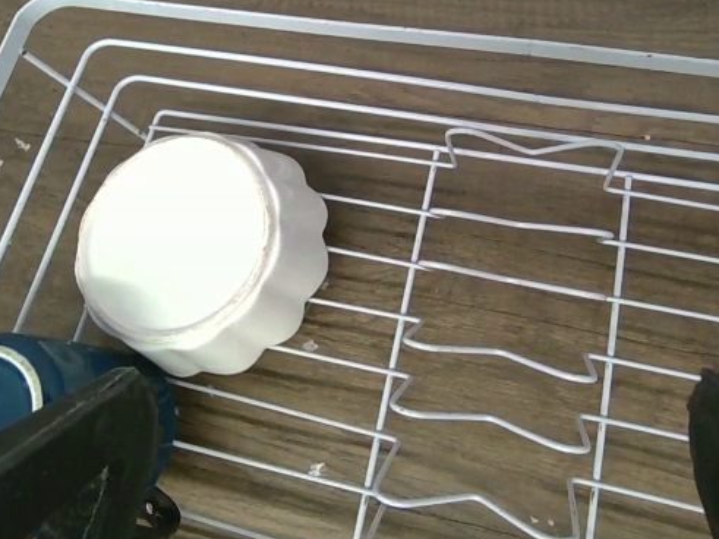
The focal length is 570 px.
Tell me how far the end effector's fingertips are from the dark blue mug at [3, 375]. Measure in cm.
About 23.1 cm.
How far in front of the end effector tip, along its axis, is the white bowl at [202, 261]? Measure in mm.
176 mm ahead.
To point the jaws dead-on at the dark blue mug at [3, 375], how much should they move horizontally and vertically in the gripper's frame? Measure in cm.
You'd move 17.7 cm to the left and 9.8 cm down.
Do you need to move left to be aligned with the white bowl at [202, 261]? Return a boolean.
true
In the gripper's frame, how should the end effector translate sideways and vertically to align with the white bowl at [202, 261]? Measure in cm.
The alignment correction needed for the white bowl at [202, 261] in the gripper's frame is 11.1 cm to the left and 8.0 cm down.
